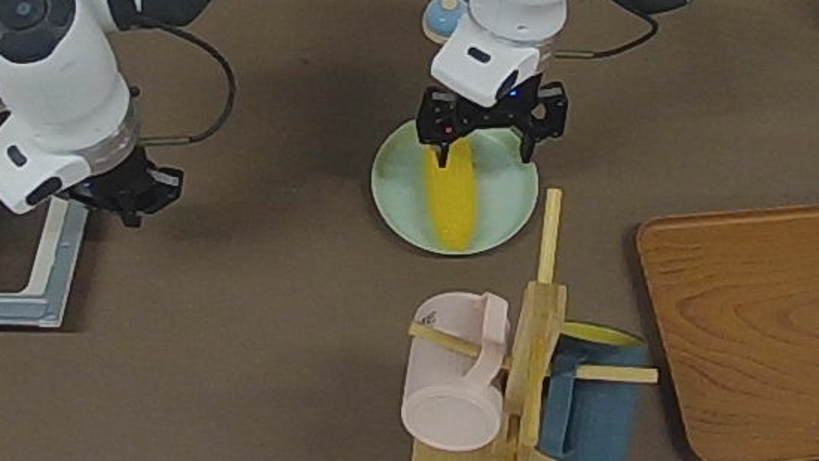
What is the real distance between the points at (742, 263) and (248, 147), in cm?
55.8
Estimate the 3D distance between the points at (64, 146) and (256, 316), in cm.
30.0
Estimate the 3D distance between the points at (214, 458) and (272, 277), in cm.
18.9
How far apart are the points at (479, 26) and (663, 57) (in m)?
0.42
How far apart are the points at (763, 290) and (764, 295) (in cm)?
0.5
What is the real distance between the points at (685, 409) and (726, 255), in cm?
17.9
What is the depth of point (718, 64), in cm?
113.4
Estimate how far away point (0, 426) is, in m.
0.86
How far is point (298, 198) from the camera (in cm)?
101.5
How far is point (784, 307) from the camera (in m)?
0.94
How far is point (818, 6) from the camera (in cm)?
118.8
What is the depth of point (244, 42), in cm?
114.1
